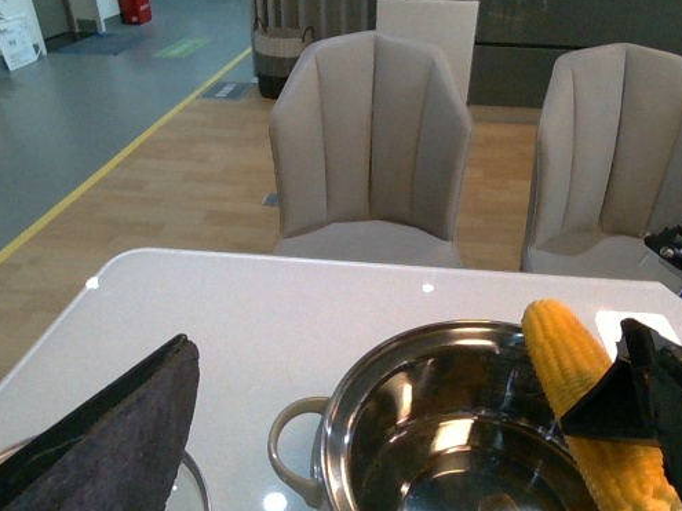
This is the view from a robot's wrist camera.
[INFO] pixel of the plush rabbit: Not in this picture
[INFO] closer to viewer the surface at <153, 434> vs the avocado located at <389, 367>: Not in frame
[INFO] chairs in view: YES
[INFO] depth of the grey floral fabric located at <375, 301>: No grey floral fabric in view
